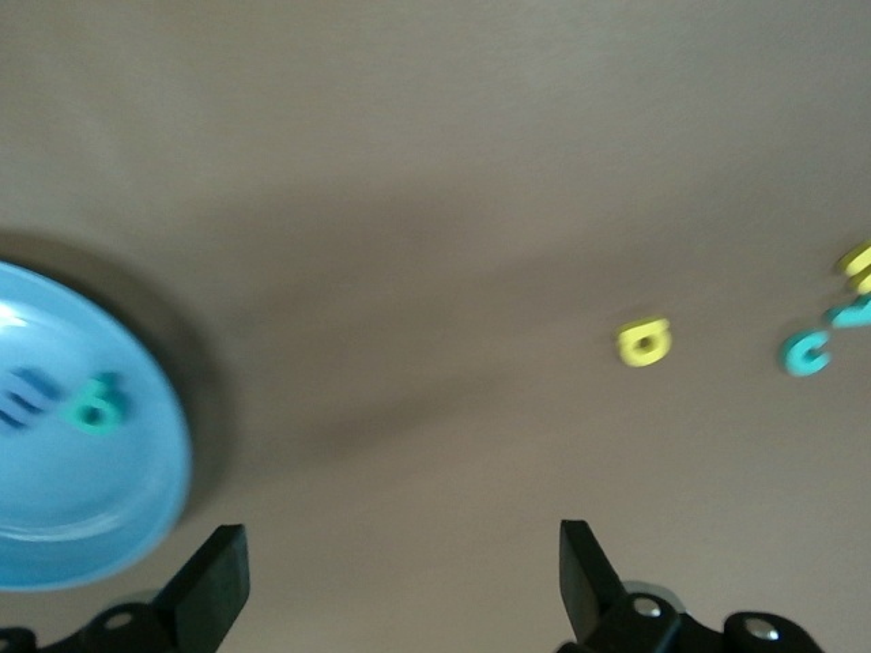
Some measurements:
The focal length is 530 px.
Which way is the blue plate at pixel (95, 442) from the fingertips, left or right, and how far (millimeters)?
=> left by 184
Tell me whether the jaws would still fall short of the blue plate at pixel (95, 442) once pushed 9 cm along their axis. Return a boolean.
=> true
